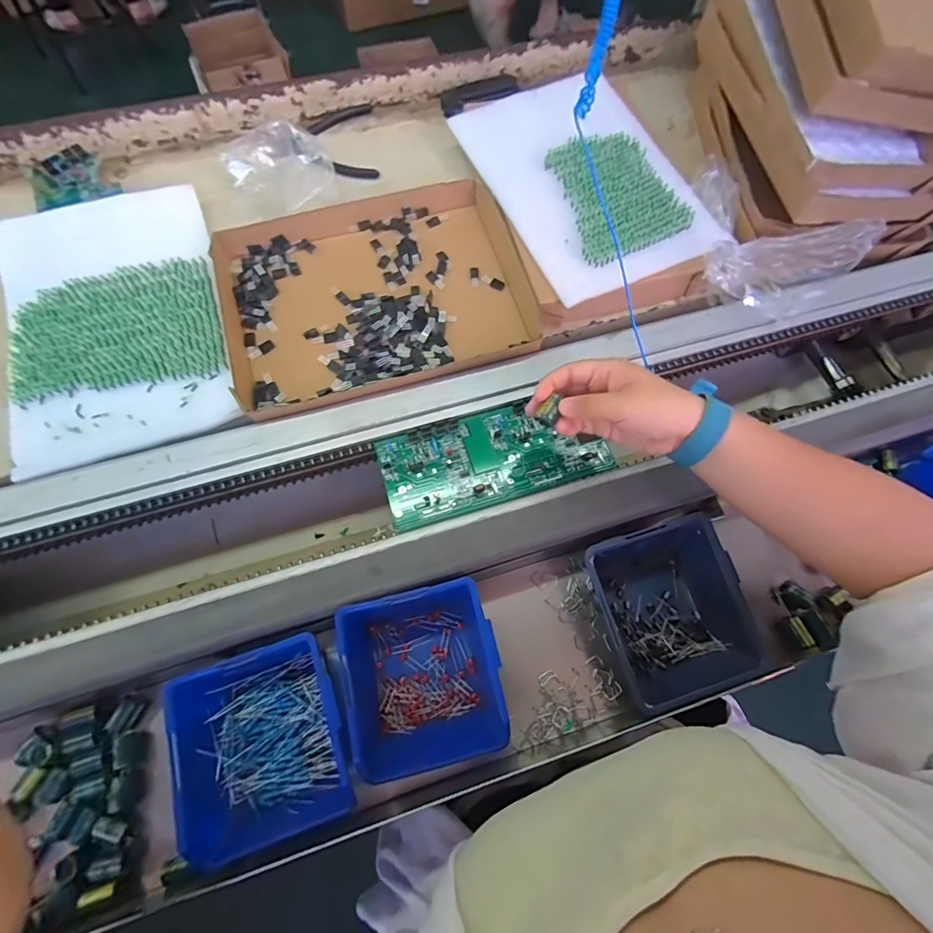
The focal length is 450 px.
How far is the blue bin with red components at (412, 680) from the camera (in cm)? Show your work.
Opposite edges: (397, 594), (441, 768)
True size ≈ 15.1 cm
Apparent size = √((441 − 397)² + (768 − 594)²) = 179 px
Distance from the camera = focal length × true size ÷ apparent size = 450 × 15.1 ÷ 179 = 38.0 cm
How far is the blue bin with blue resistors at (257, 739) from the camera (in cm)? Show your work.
Opposite edges: (172, 792), (344, 732)
True size ≈ 14.3 cm
Apparent size = √((344 − 172)² + (792 − 732)²) = 182 px
Distance from the camera = focal length × true size ÷ apparent size = 450 × 14.3 ÷ 182 = 35.4 cm
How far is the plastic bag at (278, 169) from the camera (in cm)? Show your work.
Opposite edges: (250, 130), (307, 206)
True size ≈ 11.1 cm
Apparent size = √((307 − 250)² + (206 − 130)²) = 95 px
Distance from the camera = focal length × true size ÷ apparent size = 450 × 11.1 ÷ 95 = 52.6 cm
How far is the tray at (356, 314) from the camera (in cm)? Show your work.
Opposite edges: (223, 331), (521, 262)
True size ≈ 33.8 cm
Apparent size = √((521 − 223)² + (331 − 262)²) = 306 px
Distance from the camera = focal length × true size ÷ apparent size = 450 × 33.8 ÷ 306 = 49.7 cm
